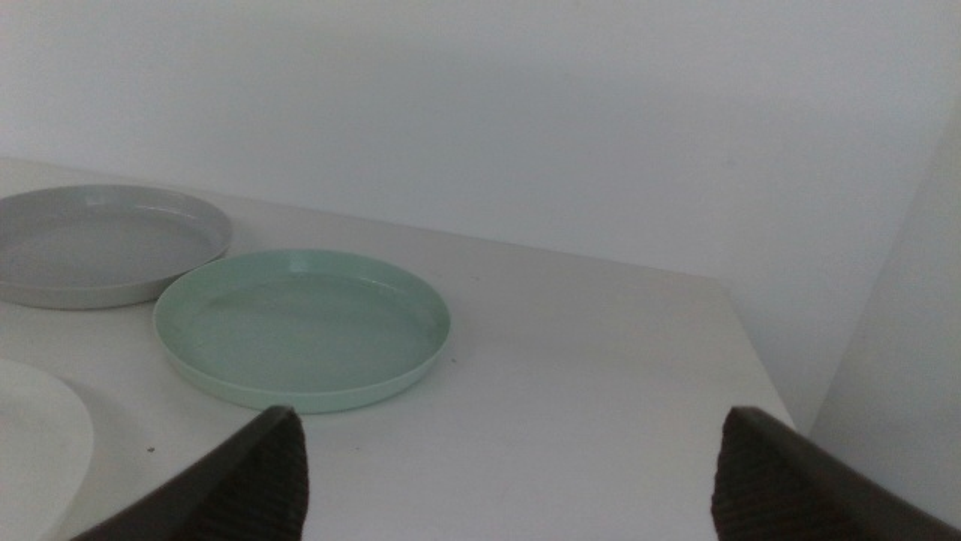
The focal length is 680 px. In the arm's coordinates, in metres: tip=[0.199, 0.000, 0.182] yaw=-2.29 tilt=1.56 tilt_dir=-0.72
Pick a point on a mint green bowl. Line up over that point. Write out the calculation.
Mint green bowl: pixel (301, 325)
Where the gripper would land: below the picture
Offset right in the picture: about -0.114 m
Offset up in the picture: about 0.314 m
Picture right, in the arm's axes = (cos(yaw), sin(yaw)) = (cos(-2.29), sin(-2.29)) = (-0.659, -0.752)
Picture up, in the arm's axes = (-sin(yaw), cos(yaw)) = (0.752, -0.659)
Move = offset right * picture right + offset up * picture up = -0.114 * (-0.659, -0.752) + 0.314 * (0.752, -0.659) = (0.311, -0.121) m
New position = tip + move = (0.199, 0.000) + (0.311, -0.121) = (0.510, -0.121) m
Length of the move = sqrt(0.311^2 + (-0.121)^2) = 0.334 m
Lined up already (within 0.02 m)? 0.334 >= 0.02, so no
